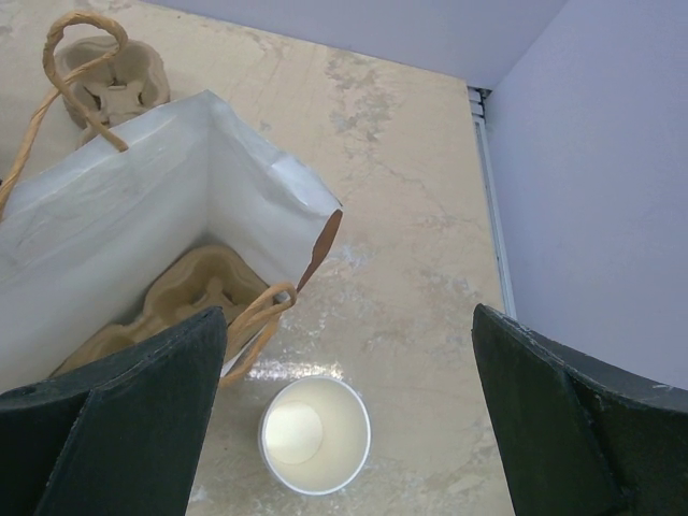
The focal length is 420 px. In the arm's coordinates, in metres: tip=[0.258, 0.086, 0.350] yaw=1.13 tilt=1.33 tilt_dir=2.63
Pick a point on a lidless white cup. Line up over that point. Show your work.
Lidless white cup: at (314, 434)
Going straight down, the gripper lands at: (278, 398)
Offset right in the picture ~ 0.051 m
Offset up in the picture ~ -0.020 m
Picture right, in the arm's axes = (cos(yaw), sin(yaw)) = (cos(1.13), sin(1.13)) = (0.427, 0.904)
Picture up, in the arm's axes = (-sin(yaw), cos(yaw)) = (-0.904, 0.427)
Move = offset right * picture right + offset up * picture up = 0.051 * (0.427, 0.904) + (-0.020) * (-0.904, 0.427) = (0.040, 0.038) m
New position = tip + move = (0.258, 0.086) + (0.040, 0.038) = (0.298, 0.124) m
Length of the move = sqrt(0.040**2 + 0.038**2) = 0.055 m
Lined up before the move (within 0.02 m)? 0.055 >= 0.02, so no
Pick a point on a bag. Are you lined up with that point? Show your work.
Bag: at (183, 177)
Going straight down, the gripper lands at: (278, 398)
Offset right in the picture ~ -0.088 m
Offset up in the picture ~ 0.139 m
Picture right, in the arm's axes = (cos(yaw), sin(yaw)) = (cos(1.13), sin(1.13)) = (0.427, 0.904)
Picture up, in the arm's axes = (-sin(yaw), cos(yaw)) = (-0.904, 0.427)
Move = offset right * picture right + offset up * picture up = -0.088 * (0.427, 0.904) + 0.139 * (-0.904, 0.427) = (-0.163, -0.020) m
New position = tip + move = (0.258, 0.086) + (-0.163, -0.020) = (0.095, 0.066) m
Length of the move = sqrt((-0.163)**2 + (-0.020)**2) = 0.164 m
Lined up (within 0.02 m)? 0.164 >= 0.02, so no
